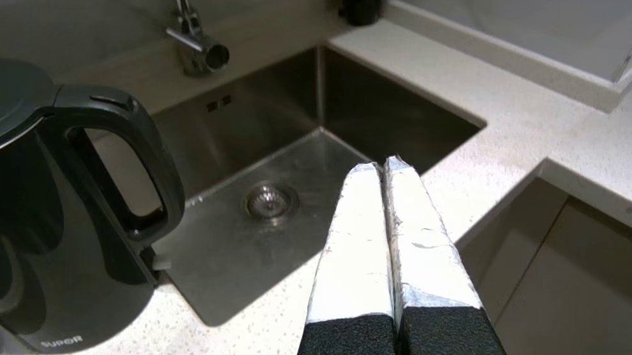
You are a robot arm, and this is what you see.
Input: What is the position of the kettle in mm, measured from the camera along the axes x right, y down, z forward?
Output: (-220, 32, 299)
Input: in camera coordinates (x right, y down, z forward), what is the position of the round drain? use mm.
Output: (-145, 10, 794)
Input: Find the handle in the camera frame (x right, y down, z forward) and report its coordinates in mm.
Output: (-163, -59, 274)
